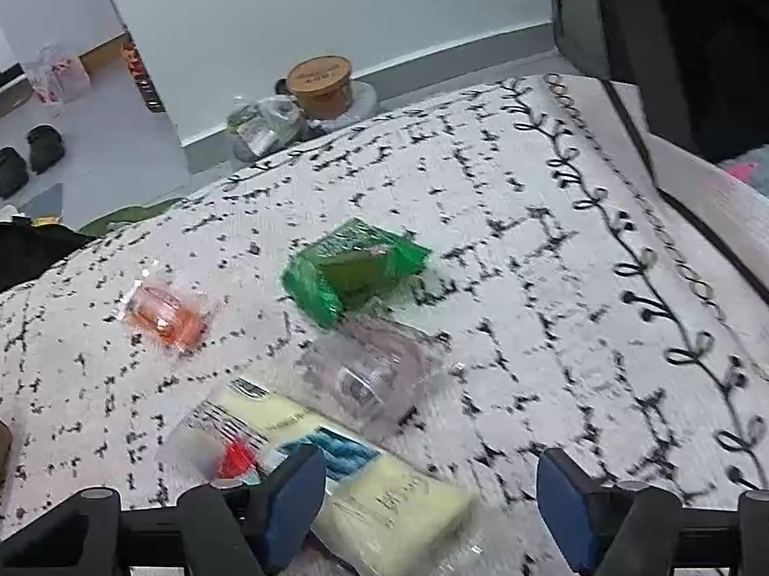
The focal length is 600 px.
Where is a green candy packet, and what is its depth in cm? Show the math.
Location: (357, 261)
Edge pixels: (295, 301), (399, 235)
Span in the image = √((399 - 295)² + (301 - 235)²) = 123 px
Actual span ≈ 5.4 cm
Distance = focal length · actual span / span in the image = 600 · 5.4 / 123 = 26.3 cm
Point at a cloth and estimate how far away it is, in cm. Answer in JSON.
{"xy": [606, 333], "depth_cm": 22.4}
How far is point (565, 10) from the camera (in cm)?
123.4
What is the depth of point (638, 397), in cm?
20.4
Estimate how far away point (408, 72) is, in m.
1.287
